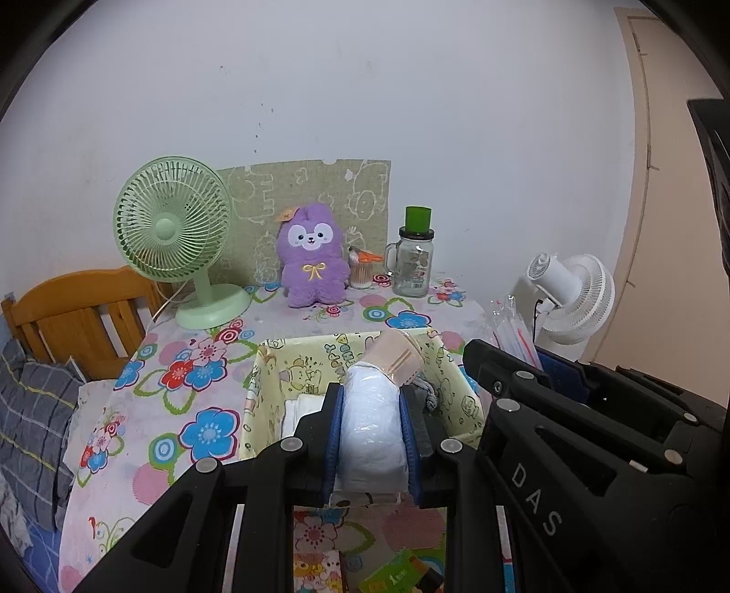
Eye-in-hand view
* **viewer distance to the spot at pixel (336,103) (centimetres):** 47.0
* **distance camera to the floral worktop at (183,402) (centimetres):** 31.8
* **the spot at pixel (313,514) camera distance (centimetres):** 21.4
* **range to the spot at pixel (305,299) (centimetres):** 53.7
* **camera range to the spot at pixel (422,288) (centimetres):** 58.2
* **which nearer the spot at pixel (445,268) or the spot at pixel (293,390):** spot at pixel (293,390)
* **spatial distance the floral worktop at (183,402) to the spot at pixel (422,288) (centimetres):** 49.0
